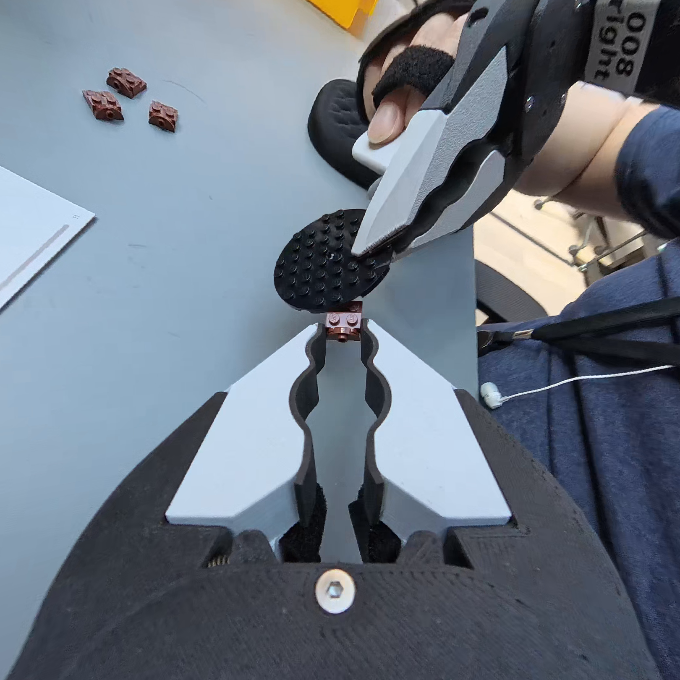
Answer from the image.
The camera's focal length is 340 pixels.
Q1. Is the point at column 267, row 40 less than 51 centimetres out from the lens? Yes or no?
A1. yes

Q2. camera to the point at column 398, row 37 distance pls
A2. 18.9 centimetres

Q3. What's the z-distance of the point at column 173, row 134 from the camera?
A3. 24.3 centimetres

